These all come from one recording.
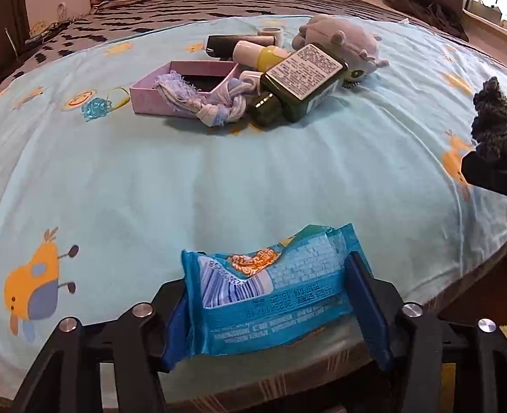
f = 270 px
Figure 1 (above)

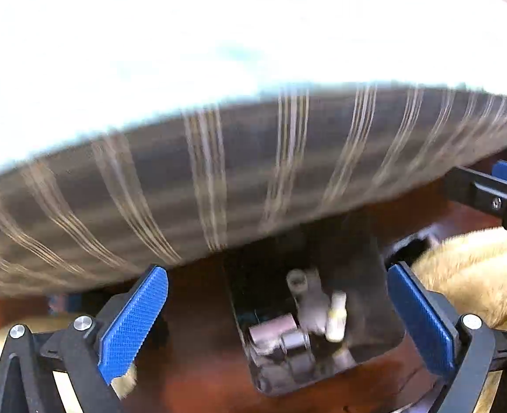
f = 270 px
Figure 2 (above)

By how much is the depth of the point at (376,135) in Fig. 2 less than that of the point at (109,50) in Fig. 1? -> 24.7 cm.
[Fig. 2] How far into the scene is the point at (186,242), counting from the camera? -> 16.7 cm.
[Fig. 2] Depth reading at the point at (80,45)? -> 6.6 cm.
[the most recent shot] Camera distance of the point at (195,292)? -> 48.2 cm.
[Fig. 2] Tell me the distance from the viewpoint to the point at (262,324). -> 40.7 cm.
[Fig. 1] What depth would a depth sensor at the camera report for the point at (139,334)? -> 6.6 cm.
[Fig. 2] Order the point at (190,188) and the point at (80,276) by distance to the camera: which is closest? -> The point at (190,188).
